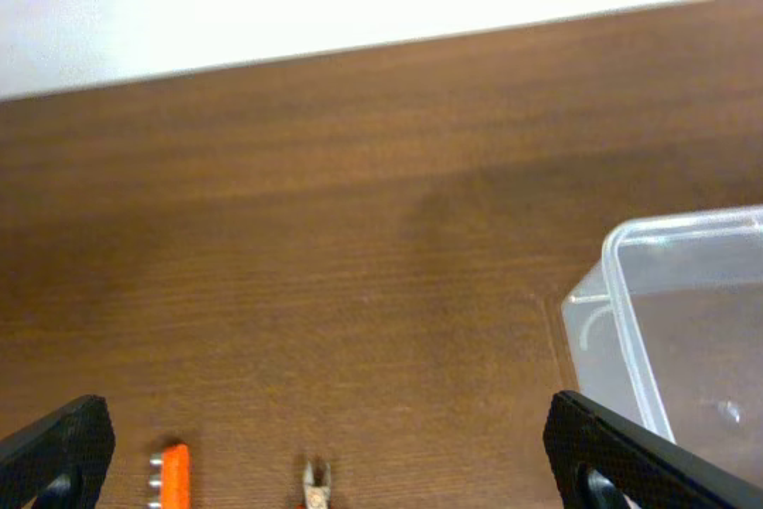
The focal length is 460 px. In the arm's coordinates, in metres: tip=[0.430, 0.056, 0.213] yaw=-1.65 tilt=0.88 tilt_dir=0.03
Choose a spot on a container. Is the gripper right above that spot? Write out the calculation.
Container: at (674, 306)
Spot straight below the gripper: (370, 448)
Gap right in the image ≈ 0.207 m
Gap up in the image ≈ 0.090 m
Image right, in the arm's axes = (cos(yaw), sin(yaw)) = (cos(-1.65), sin(-1.65)) = (-0.079, -0.997)
Image up, in the arm's axes = (-sin(yaw), cos(yaw)) = (0.997, -0.079)
Move = gap right × image right + gap up × image up = 0.207 × (-0.079, -0.997) + 0.090 × (0.997, -0.079) = (0.073, -0.213) m
Goal = tip + move = (0.430, 0.056) + (0.073, -0.213) = (0.503, -0.157) m
Length of the move = √(0.073² + (-0.213)²) = 0.225 m
Lined up (within 0.02 m)? 0.225 ≥ 0.02, so no
